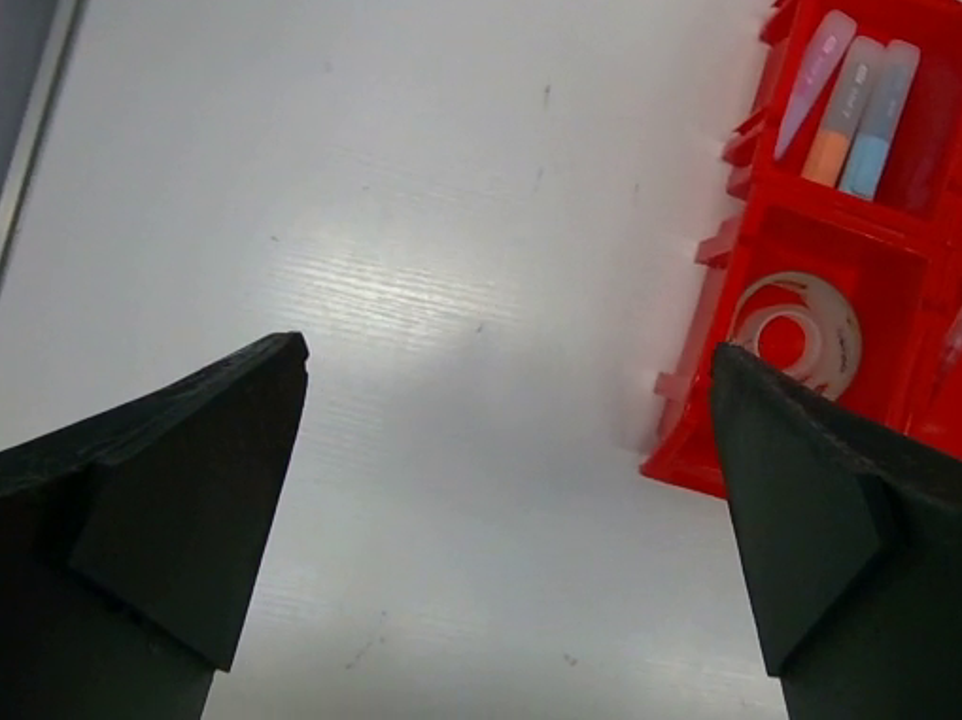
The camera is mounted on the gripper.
Straight-line range from the fingertips to the orange highlighter: 0.422 m.
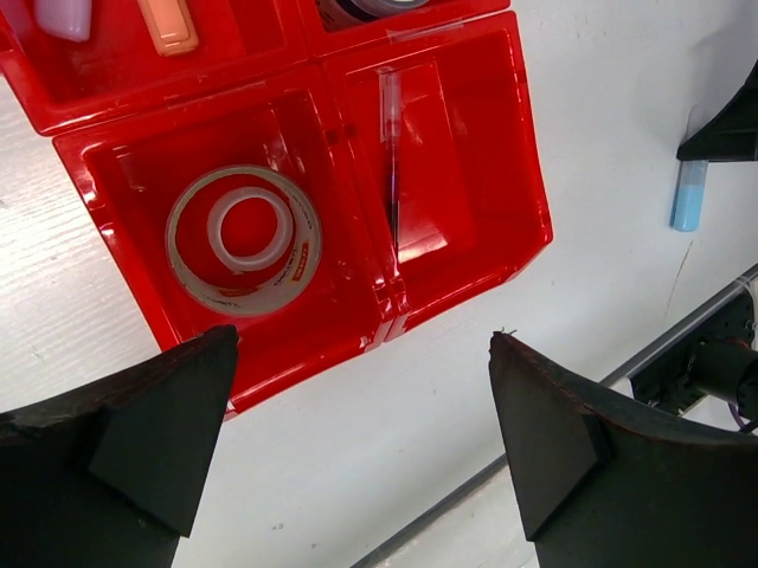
Straight-line range from the fingertips to the orange highlighter: 0.210 m.
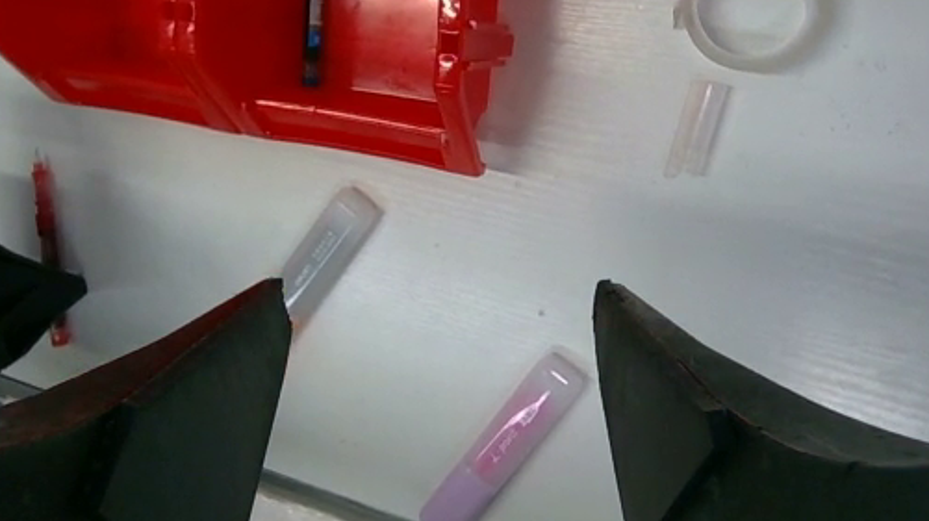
Straight-line range from the fingertips to the cap near (464, 495): 0.252 m.
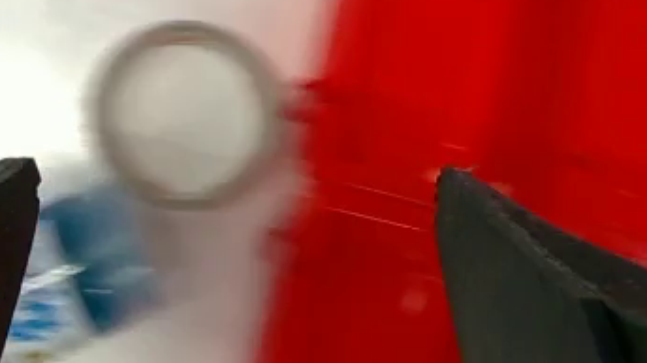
Straight-line range from the fingertips to the red tray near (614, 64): 0.323 m.
